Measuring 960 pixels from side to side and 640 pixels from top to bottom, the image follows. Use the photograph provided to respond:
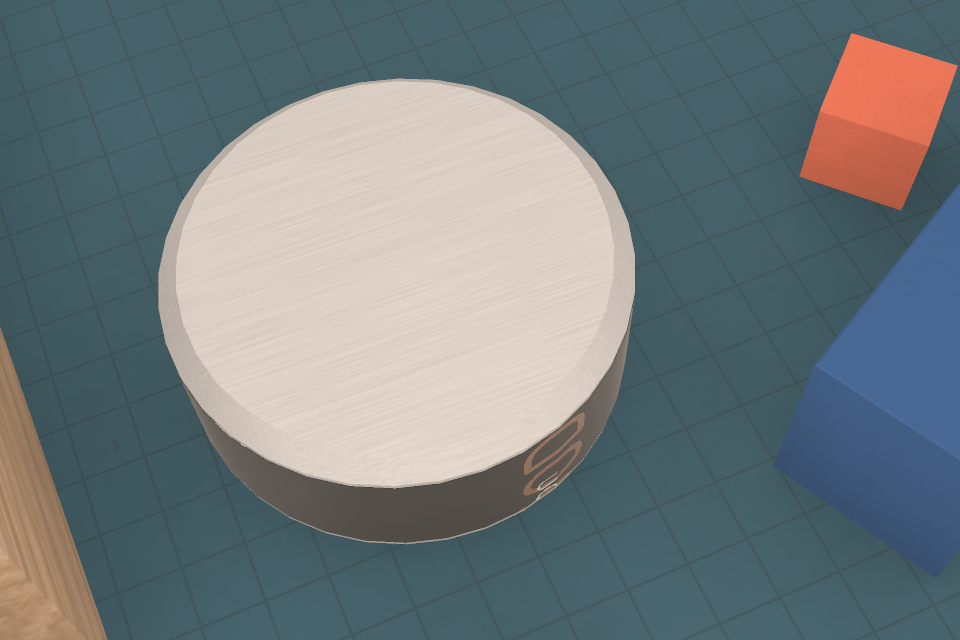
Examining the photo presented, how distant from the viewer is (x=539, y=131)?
25.0cm

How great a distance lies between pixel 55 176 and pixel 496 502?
0.413 feet

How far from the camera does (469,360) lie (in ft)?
0.743

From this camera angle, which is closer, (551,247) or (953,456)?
(953,456)

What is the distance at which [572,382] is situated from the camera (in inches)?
8.87

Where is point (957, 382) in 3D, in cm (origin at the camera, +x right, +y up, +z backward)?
(7.6, -1.0, -21.5)

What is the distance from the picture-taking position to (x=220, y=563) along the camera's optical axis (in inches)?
9.71

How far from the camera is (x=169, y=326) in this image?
0.234 metres

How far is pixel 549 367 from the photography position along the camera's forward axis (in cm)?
22.5

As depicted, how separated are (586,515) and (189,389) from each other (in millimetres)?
76

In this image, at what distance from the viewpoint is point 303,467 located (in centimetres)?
22.1

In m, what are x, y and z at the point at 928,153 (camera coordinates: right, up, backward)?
(0.096, 0.036, -0.288)

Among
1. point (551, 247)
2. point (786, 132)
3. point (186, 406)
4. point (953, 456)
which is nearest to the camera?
point (953, 456)

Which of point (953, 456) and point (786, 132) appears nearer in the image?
point (953, 456)

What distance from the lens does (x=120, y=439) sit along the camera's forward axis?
259 mm

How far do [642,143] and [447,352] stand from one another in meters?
0.087

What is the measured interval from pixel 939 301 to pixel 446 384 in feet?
0.270
